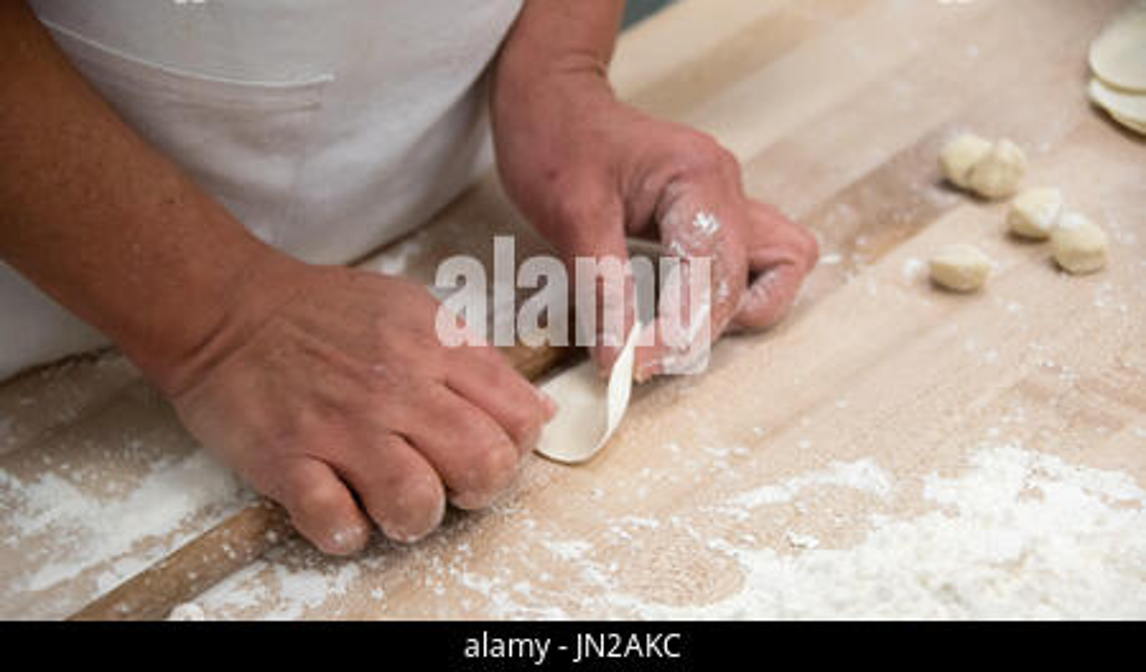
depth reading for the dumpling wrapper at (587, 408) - 70.0 centimetres.
